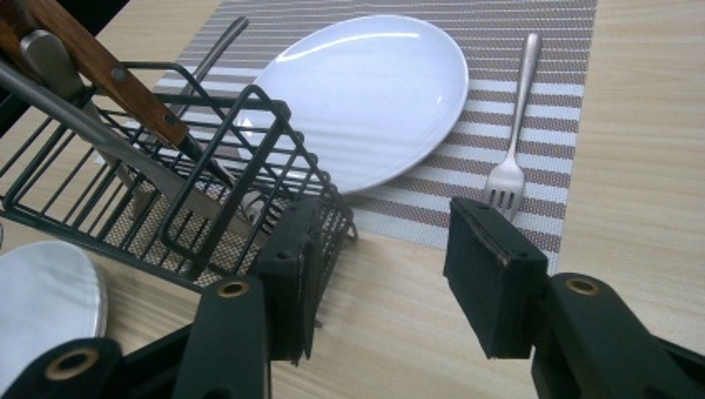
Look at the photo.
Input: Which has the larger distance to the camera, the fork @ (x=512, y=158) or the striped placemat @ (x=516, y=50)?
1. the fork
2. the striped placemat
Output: 2. the striped placemat
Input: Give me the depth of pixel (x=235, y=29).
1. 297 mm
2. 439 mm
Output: 2. 439 mm
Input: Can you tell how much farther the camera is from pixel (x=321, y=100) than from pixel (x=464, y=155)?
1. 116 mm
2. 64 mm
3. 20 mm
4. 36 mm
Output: 2. 64 mm
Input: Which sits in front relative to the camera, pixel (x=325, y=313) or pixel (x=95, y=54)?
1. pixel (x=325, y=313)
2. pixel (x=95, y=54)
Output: 2. pixel (x=95, y=54)
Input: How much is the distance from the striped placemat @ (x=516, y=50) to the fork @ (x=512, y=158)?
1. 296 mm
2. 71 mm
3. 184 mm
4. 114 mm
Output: 4. 114 mm
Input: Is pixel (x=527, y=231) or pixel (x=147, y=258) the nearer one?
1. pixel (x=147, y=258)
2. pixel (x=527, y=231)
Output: 2. pixel (x=527, y=231)
